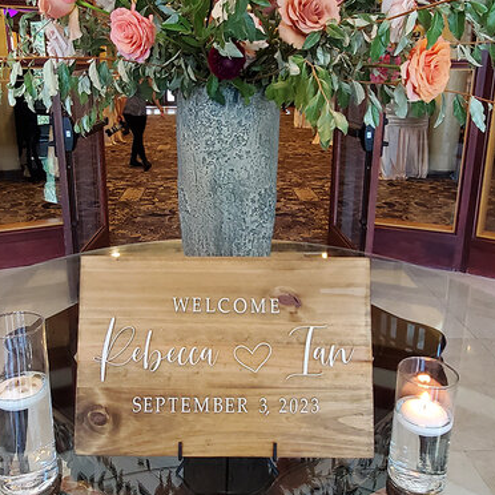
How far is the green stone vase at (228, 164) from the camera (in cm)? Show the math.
Edges: (228, 94), (227, 257)
True size: about 29.7 cm
Size in pixels = sqrt((228 - 227)^2 + (257 - 94)^2) = 163 px
Focal length: about 580 px
Depth = focal length * true size / size in pixels = 580 * 29.7 / 163 = 105.7 cm
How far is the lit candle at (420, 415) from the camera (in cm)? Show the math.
Edges: (401, 400), (448, 430)
True size: about 9.6 cm
Size in pixels = sqrt((448 - 401)^2 + (430 - 400)^2) = 56 px
Depth = focal length * true size / size in pixels = 580 * 9.6 / 56 = 99.4 cm
